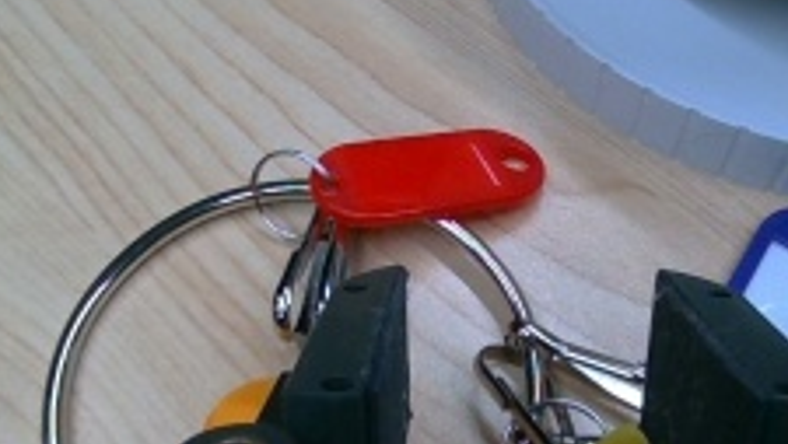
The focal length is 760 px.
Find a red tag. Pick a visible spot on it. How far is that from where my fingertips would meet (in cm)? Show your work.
Where the fingertips would meet: at (527, 365), depth: about 11.2 cm
Red tag: at (457, 176), depth: about 14.9 cm
Forward = object depth - fingertip depth = 14.9 - 11.2 = 3.7 cm
Right of the fingertips: about -1.1 cm
Down from the fingertips: about -3.4 cm
Total distance = sqrt(forward^2 + right^2 + down^2) = sqrt(3.7^2 + (-1.1)^2 + (-3.4)^2) = 5.1 cm
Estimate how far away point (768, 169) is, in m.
0.151
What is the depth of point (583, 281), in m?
0.146
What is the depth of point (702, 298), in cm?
9.2
